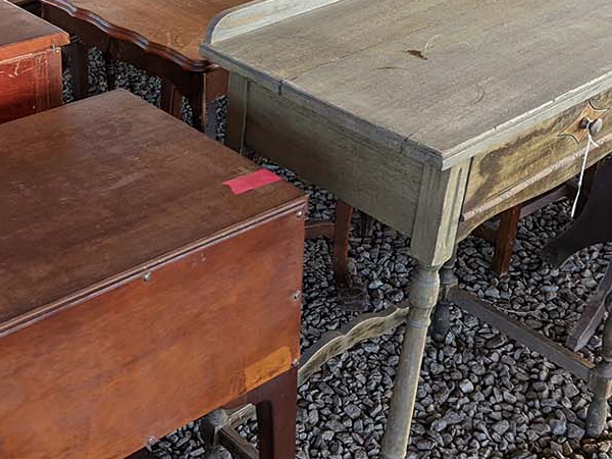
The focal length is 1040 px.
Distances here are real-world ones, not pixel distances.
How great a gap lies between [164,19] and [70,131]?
627 millimetres

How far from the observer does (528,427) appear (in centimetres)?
233

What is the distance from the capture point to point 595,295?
257 cm

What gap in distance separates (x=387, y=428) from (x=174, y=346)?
541 mm

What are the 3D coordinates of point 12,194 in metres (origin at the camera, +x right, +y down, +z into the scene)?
(-0.38, -0.04, 1.31)

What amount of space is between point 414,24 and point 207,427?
2.78ft

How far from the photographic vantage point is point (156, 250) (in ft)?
4.01

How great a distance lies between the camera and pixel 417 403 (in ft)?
7.76

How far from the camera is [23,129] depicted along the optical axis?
148 cm

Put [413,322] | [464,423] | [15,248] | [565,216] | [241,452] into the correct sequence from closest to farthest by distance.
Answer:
[15,248] < [413,322] < [241,452] < [464,423] < [565,216]

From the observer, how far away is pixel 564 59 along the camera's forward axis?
1623mm

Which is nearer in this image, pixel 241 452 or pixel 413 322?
pixel 413 322

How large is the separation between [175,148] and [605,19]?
800 millimetres

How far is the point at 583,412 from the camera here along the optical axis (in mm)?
2390

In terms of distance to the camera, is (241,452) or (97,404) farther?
(241,452)

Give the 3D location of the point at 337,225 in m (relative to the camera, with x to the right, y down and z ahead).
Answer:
(0.08, -0.01, 2.62)

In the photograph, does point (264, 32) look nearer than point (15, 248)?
No

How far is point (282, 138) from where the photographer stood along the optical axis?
1569mm

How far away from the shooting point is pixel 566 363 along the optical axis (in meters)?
2.34

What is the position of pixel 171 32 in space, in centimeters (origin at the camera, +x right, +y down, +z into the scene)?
(-26, -38, 199)

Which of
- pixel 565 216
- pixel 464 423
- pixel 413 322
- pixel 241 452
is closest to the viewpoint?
pixel 413 322

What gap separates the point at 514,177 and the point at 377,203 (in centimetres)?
22

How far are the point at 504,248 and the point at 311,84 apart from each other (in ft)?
4.62
